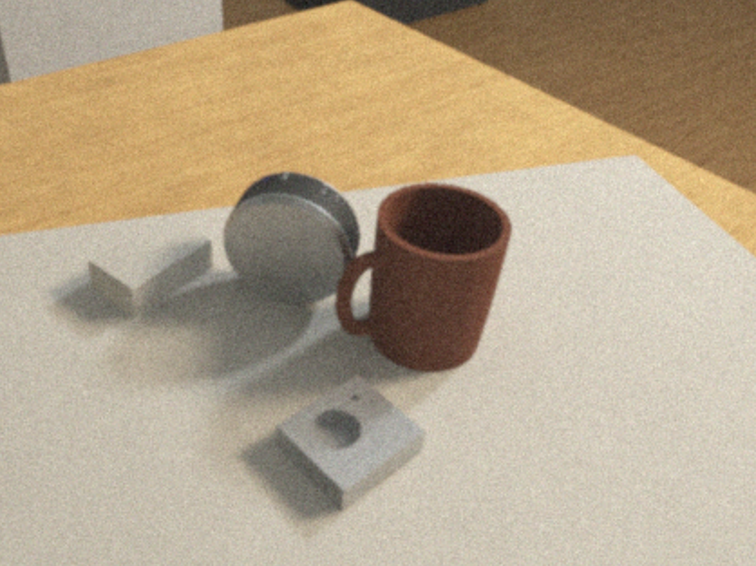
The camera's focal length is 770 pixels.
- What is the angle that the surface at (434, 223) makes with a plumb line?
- About 1 degree.
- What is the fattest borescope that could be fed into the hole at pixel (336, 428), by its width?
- About 2.7 cm.
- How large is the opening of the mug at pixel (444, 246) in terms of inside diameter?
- About 6.7 cm.
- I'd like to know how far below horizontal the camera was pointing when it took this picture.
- About 39 degrees.
